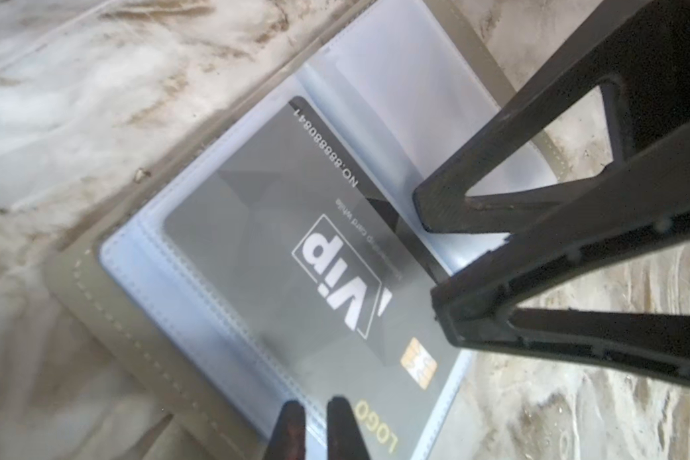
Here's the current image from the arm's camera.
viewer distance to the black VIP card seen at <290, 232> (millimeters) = 124
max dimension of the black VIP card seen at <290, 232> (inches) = 3
